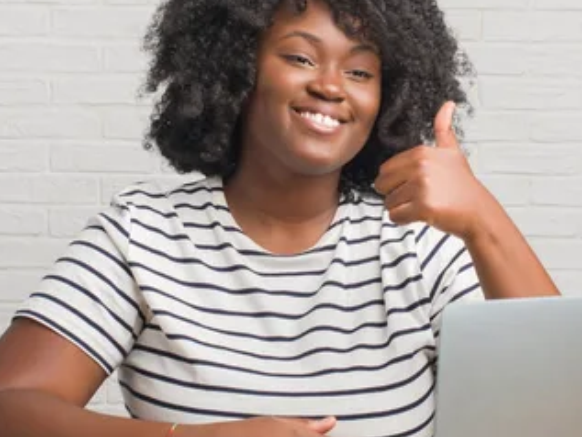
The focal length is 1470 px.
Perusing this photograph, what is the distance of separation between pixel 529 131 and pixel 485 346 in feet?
6.75

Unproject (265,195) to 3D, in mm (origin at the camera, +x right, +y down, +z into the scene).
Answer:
(-35, -31, 1997)

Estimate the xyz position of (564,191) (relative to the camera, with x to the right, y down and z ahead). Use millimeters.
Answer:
(597, -58, 3202)

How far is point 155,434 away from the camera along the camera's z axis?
1.53 metres

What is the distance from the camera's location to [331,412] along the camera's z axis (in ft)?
5.93

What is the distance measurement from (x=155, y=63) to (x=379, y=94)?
367 mm

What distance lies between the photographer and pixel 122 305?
6.02ft

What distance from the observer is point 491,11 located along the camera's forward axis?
3.19m

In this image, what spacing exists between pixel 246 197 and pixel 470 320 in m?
0.86

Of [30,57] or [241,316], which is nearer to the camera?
[241,316]

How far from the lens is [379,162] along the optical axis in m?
2.10

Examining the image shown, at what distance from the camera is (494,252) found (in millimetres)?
1752

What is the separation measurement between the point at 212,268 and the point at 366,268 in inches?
8.0

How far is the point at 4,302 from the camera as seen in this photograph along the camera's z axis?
123 inches

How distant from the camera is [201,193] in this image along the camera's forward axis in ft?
6.59

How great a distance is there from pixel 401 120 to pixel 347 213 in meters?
0.17

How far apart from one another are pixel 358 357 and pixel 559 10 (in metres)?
1.56

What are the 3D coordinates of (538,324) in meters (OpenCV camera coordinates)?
(0.21, 0.09, 1.23)

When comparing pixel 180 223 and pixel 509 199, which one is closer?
pixel 180 223

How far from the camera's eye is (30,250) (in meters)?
3.13

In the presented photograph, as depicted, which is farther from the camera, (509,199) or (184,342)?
(509,199)
